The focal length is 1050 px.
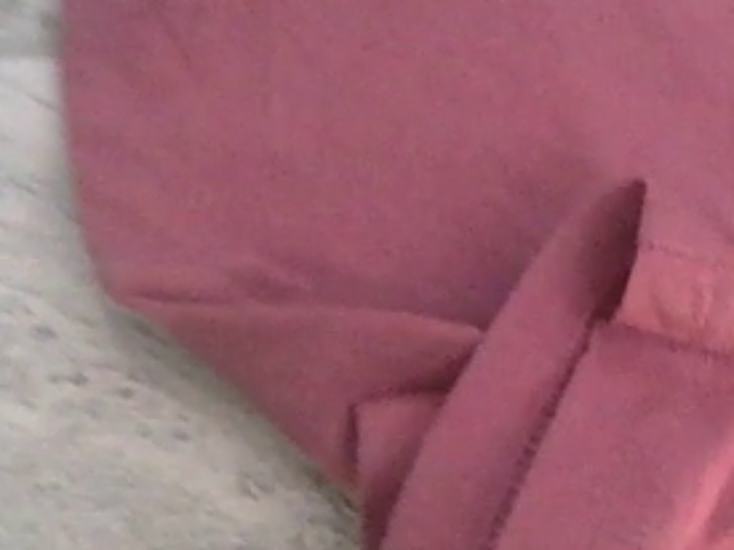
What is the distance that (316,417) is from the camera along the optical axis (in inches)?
7.24

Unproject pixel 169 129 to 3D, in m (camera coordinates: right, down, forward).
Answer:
(-0.036, -0.027, 0.204)

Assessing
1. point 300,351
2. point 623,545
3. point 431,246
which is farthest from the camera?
point 431,246

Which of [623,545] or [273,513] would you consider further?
[273,513]

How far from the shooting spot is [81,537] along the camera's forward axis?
180 mm

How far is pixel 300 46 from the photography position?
214mm

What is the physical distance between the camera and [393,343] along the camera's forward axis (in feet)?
0.60

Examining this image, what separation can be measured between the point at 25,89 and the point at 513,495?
4.55 inches

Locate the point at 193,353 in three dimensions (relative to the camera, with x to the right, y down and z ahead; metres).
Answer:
(-0.031, 0.014, 0.191)

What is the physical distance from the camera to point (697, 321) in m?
0.17

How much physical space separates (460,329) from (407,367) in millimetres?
11

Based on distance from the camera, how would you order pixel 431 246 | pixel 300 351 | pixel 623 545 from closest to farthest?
pixel 623 545 → pixel 300 351 → pixel 431 246

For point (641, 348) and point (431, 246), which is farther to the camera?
point (431, 246)

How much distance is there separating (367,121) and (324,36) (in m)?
0.02

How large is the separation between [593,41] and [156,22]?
90mm

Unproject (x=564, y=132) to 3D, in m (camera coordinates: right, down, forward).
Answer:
(0.041, -0.030, 0.218)

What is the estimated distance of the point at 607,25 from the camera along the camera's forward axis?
0.23m

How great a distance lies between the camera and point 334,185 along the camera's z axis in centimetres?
20.6

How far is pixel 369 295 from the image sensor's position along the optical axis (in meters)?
0.20

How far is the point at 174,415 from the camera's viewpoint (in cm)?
18.8

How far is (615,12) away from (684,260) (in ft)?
0.26

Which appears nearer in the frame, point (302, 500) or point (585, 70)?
point (302, 500)
